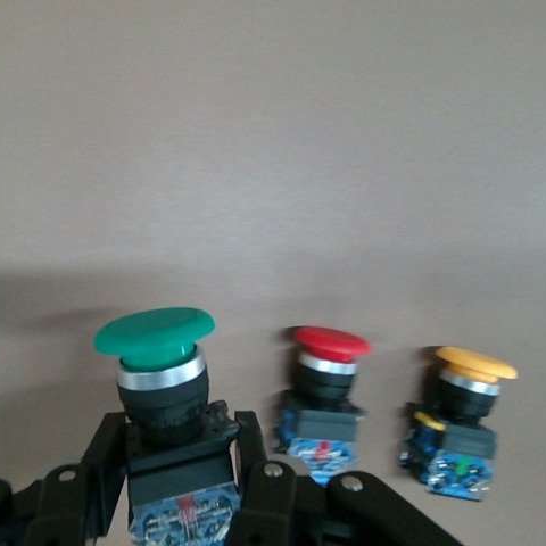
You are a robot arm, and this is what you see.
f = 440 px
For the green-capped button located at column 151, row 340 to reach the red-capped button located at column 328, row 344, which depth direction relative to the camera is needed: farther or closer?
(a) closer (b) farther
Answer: b
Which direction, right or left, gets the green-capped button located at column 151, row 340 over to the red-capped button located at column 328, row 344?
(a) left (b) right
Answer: b
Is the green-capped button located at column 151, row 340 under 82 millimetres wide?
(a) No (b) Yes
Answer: b
